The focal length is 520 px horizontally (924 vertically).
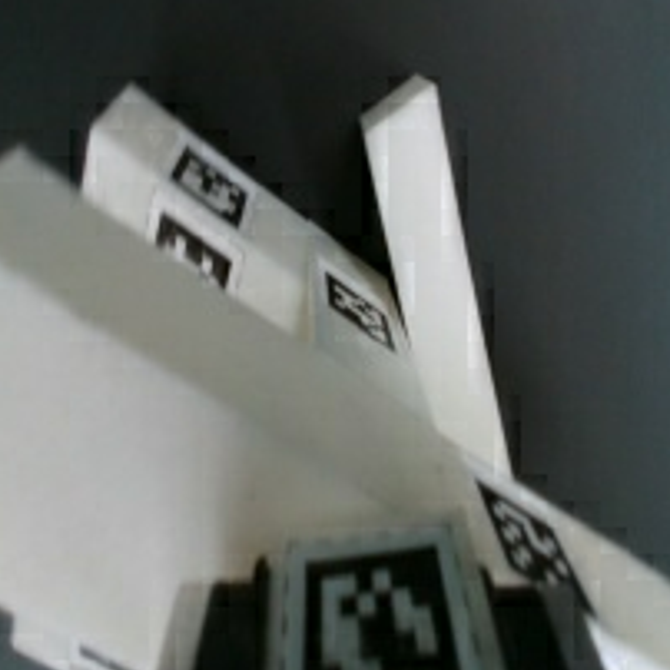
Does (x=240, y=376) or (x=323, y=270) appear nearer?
(x=240, y=376)

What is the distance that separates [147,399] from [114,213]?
7.1cm

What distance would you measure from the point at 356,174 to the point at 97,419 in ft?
0.355

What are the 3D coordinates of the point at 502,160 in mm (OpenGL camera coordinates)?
(56, 33, -174)

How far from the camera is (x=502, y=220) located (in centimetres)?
17.8

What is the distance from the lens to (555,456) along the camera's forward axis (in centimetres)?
19.3

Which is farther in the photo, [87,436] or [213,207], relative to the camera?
[213,207]

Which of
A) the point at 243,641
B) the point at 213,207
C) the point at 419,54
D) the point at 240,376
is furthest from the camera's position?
the point at 419,54

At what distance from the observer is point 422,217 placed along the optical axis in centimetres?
14.7

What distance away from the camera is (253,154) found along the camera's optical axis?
0.565 ft

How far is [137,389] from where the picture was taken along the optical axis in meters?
0.082

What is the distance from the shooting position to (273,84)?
0.553 ft

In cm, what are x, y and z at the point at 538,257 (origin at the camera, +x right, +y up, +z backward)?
(7.0, 1.5, -18.0)

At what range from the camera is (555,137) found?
17.4 centimetres

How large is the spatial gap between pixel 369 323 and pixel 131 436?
76 millimetres

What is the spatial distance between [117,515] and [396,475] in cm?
4.7

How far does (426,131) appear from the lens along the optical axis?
14.2cm

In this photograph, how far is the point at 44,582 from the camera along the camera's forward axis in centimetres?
8.7

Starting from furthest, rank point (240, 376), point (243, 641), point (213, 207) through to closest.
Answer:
point (213, 207) > point (240, 376) > point (243, 641)

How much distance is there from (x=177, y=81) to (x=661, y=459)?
18.7 cm

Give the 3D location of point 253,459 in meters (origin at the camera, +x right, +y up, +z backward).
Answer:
(-0.013, -0.011, -0.085)

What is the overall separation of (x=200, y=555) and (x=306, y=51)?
10.8 centimetres

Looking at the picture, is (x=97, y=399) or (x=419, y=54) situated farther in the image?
(x=419, y=54)
